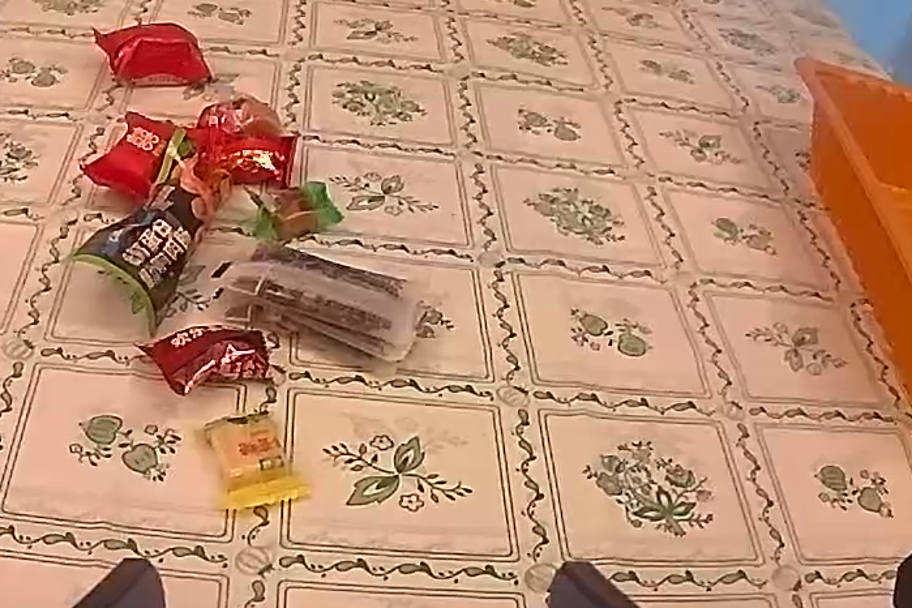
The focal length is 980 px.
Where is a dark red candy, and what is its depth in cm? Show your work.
Position in the image: (148, 50)
Edge pixels: (103, 53), (201, 53)
Size in pixels = 201 - 103 = 98 px
Physical size ≈ 5.5 cm
Depth = focal length * physical size / size in pixels = 980 * 5.5 / 98 = 55.0 cm
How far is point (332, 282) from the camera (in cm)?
40.5
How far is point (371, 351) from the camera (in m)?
0.395
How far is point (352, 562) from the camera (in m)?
0.334
